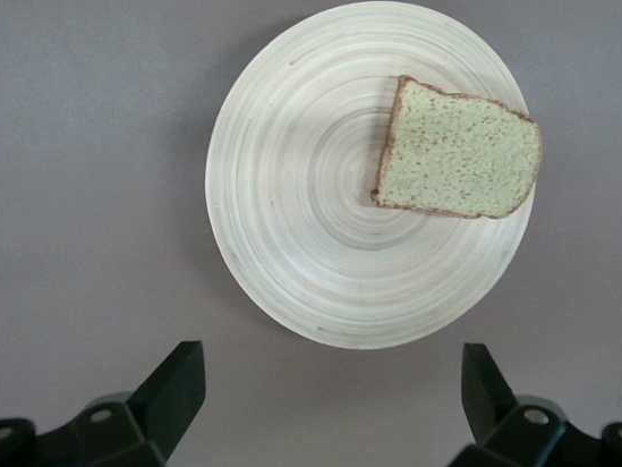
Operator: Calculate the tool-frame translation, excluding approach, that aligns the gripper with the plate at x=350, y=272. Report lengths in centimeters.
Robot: Right: 0.1 cm, down: 2.5 cm.
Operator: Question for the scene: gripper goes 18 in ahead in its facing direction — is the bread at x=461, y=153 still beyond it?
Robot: No.
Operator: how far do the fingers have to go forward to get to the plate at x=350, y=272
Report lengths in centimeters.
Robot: 24.8 cm.
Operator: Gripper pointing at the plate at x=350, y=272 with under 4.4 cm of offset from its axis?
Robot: Yes.
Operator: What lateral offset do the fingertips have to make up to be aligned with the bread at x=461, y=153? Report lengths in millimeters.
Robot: Right: 101 mm.
